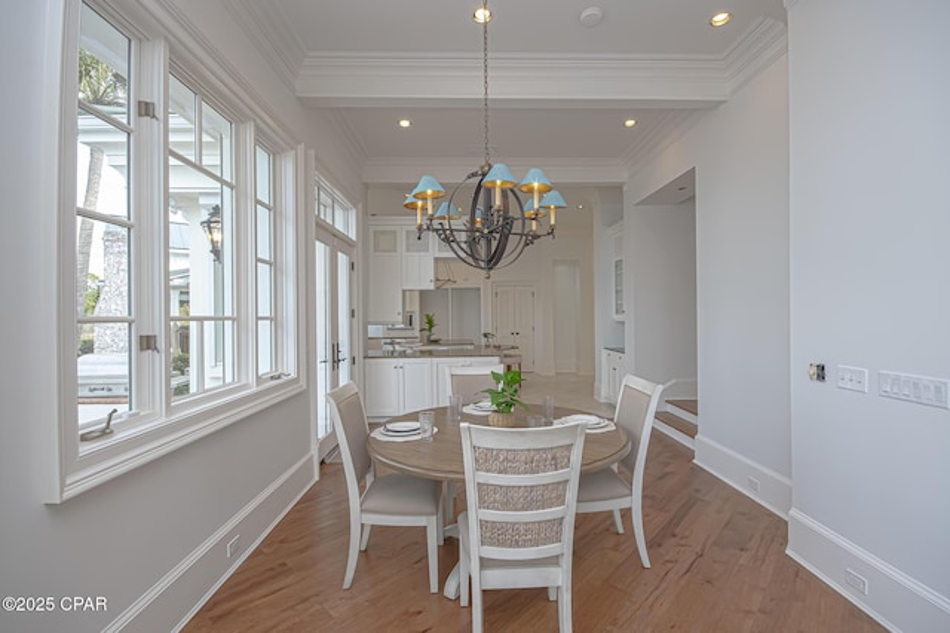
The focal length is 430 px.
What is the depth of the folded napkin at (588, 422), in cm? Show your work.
Opposite edges: (554, 420), (615, 428)
Actual span ≈ 33.4 cm
Apparent span = √((615 − 554)² + (428 − 420)²) = 62 px
Distance = focal length × actual span / apparent span = 430 × 33.4 / 62 = 231.6 cm
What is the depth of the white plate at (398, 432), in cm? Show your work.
Opposite edges: (380, 431), (420, 431)
Actual span ≈ 20.7 cm
Apparent span = 420 − 380 = 40 px
Distance = focal length × actual span / apparent span = 430 × 20.7 / 40 = 222.5 cm
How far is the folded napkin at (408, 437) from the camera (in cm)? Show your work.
Opposite edges: (369, 434), (437, 434)
Actual span ≈ 34.0 cm
Apparent span = 437 − 369 = 68 px
Distance = focal length × actual span / apparent span = 430 × 34.0 / 68 = 215.0 cm
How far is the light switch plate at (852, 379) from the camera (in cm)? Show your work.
Opposite edges: (836, 379), (868, 379)
Actual span ≈ 14.5 cm
Apparent span = 868 − 836 = 32 px
Distance = focal length × actual span / apparent span = 430 × 14.5 / 32 = 194.8 cm
